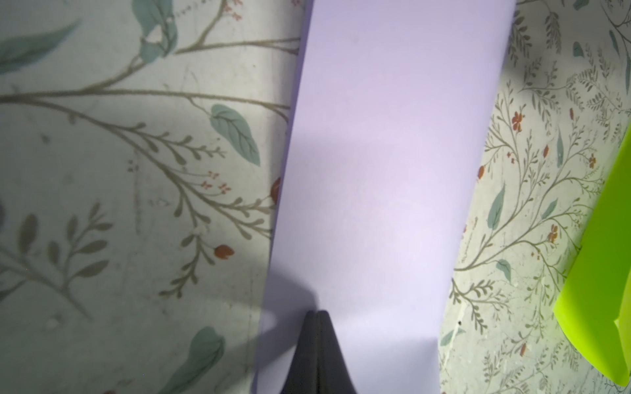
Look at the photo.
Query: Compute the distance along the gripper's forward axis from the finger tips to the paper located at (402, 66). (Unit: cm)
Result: 4.1 cm
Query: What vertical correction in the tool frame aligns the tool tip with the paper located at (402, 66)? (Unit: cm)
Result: Up 9.2 cm
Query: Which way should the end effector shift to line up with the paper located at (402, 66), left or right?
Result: Right
